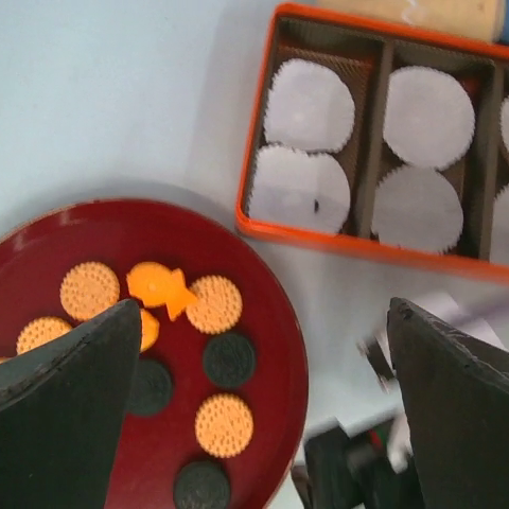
> A horizontal line sweeps up the photo from the bottom edge. Which of the white paper liner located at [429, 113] or the tan disc located at [89, 286] does it touch first?
the tan disc
> For a person standing where the camera is and facing the same way, which hand, right or left, is nearer to the tan disc located at [89, 286]?
left
> In the camera's view, should the gripper head right or left to get from the tan disc located at [89, 286] to the white paper liner?
right
> Relative to the white paper liner, is a leftward gripper move in the camera view a move away from or toward it?
away from
